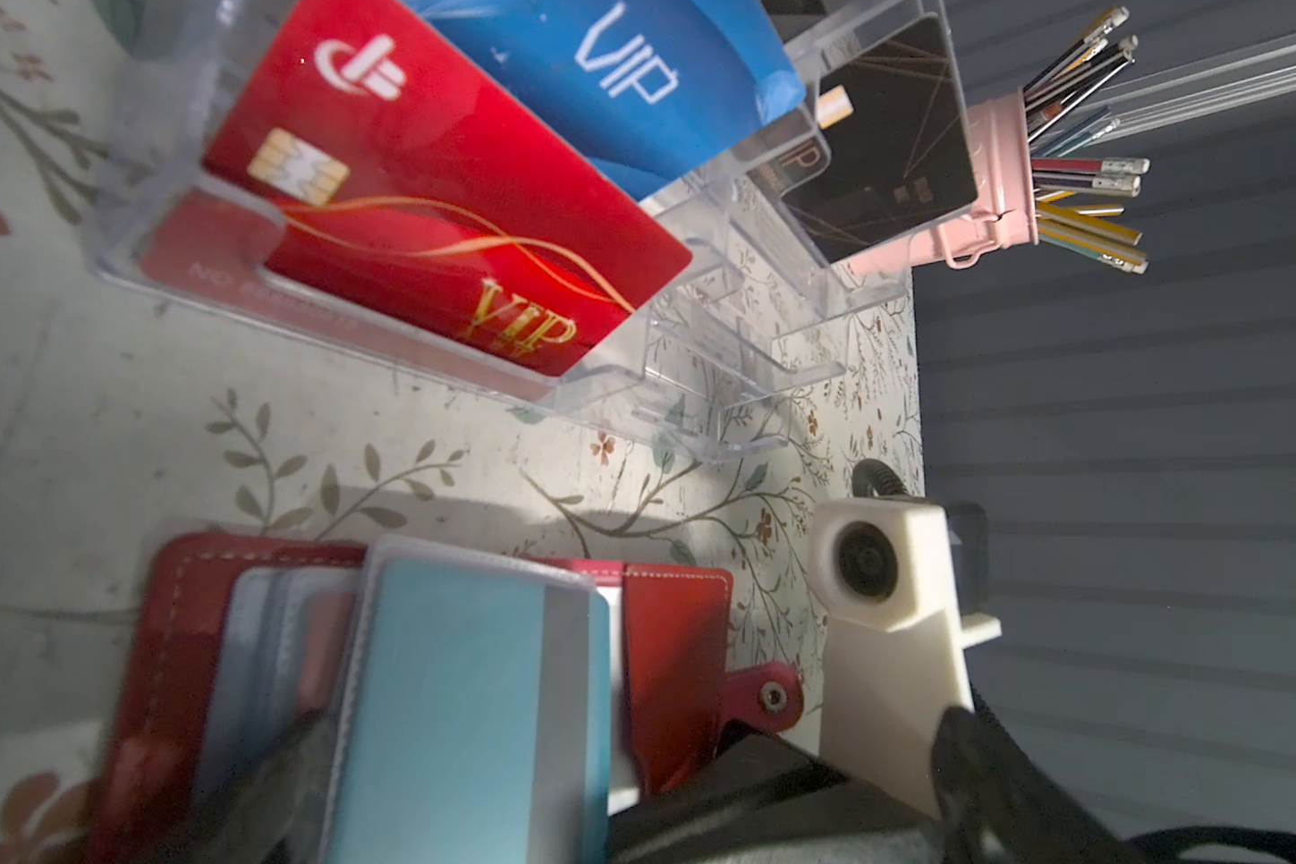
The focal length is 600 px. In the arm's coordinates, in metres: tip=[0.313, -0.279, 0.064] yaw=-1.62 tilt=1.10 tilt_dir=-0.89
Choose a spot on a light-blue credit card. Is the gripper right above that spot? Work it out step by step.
Light-blue credit card: at (459, 746)
Where the gripper would land: (485, 712)
Gap right in the image: about -0.005 m
Gap up in the image: about -0.004 m
Image right, in the arm's axes = (cos(yaw), sin(yaw)) = (cos(-1.62), sin(-1.62)) = (-0.049, -0.999)
Image up, in the arm's axes = (-sin(yaw), cos(yaw)) = (0.999, -0.049)
Move = gap right * image right + gap up * image up = -0.005 * (-0.049, -0.999) + (-0.004) * (0.999, -0.049) = (-0.004, 0.005) m
Goal = tip + move = (0.313, -0.279) + (-0.004, 0.005) = (0.309, -0.274) m
Length of the move = sqrt((-0.004)^2 + 0.005^2) = 0.006 m
Lined up (within 0.02 m)? 0.006 < 0.02, so yes
